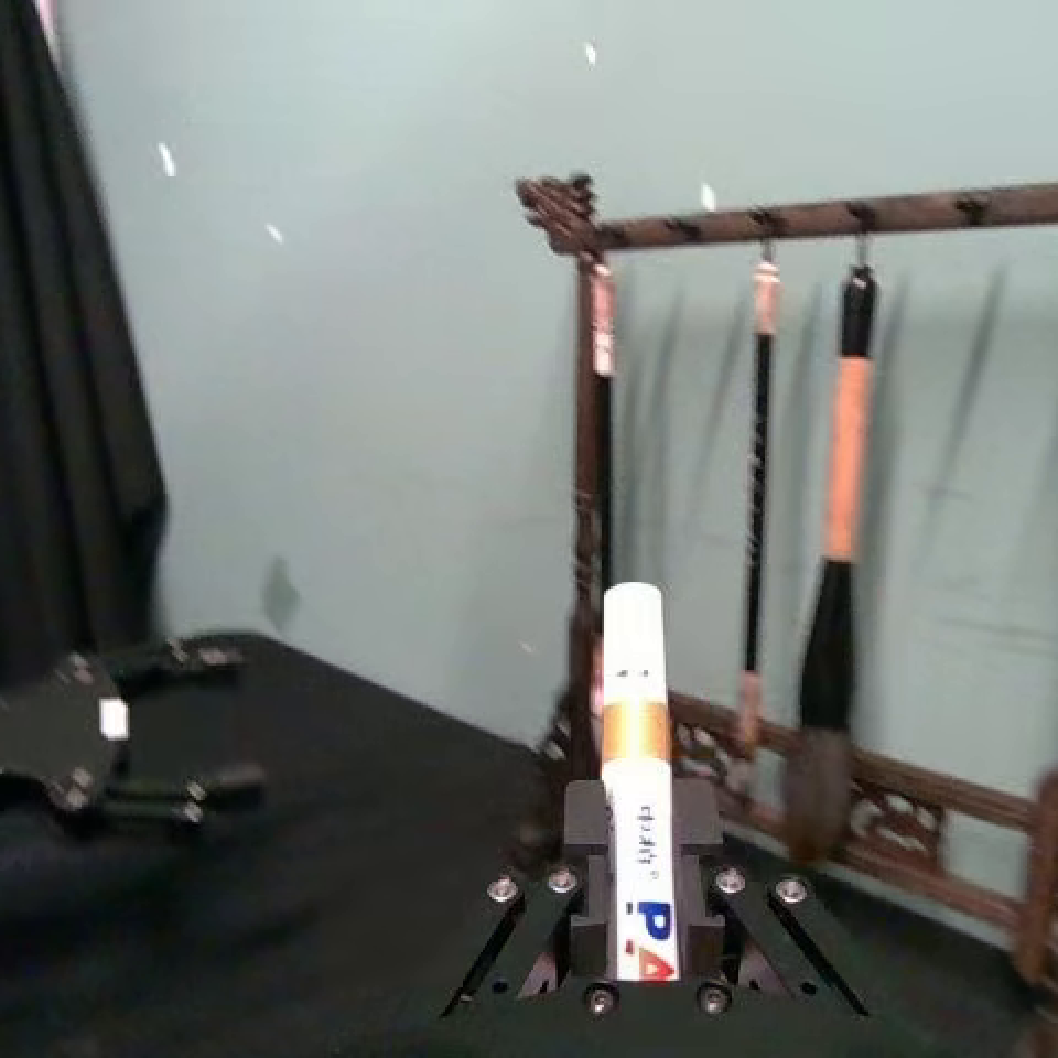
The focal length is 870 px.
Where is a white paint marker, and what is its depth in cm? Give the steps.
Position in the image: (635, 750)
Edges: (605, 783), (671, 780)
Apparent size = sqrt((671 - 605)**2 + (783 - 780)**2) = 66 px
Physical size ~ 1.2 cm
Distance = focal length * physical size / apparent size = 870 * 1.2 / 66 = 15.8 cm
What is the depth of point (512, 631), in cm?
61.5
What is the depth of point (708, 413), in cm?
47.5
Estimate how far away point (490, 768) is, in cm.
58.4
